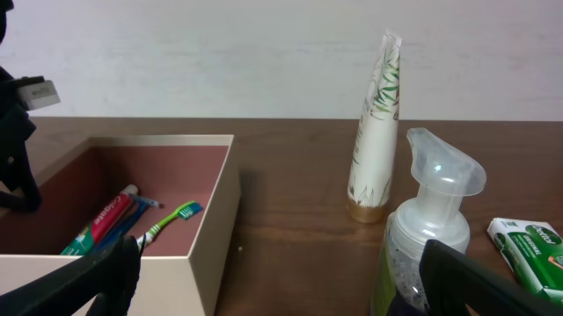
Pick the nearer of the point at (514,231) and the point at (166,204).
The point at (514,231).

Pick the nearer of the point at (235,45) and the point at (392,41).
The point at (392,41).

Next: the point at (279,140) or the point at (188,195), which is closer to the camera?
The point at (188,195).

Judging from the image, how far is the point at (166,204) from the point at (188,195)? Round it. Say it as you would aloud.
Three centimetres.

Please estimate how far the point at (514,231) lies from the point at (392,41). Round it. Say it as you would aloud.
Twenty-three centimetres.

